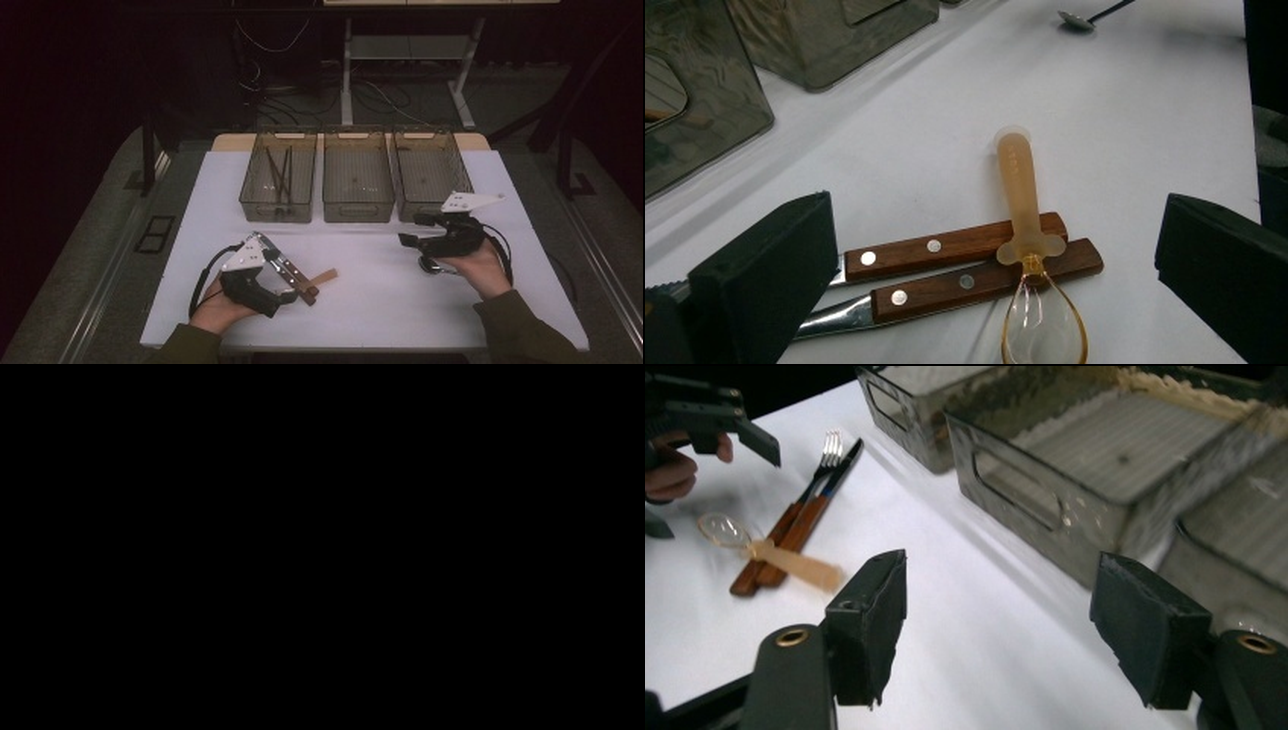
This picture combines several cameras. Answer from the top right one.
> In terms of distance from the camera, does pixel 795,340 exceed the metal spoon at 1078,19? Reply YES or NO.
NO
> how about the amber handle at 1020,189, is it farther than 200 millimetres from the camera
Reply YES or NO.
NO
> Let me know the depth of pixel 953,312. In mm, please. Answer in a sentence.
It's about 132 millimetres away.
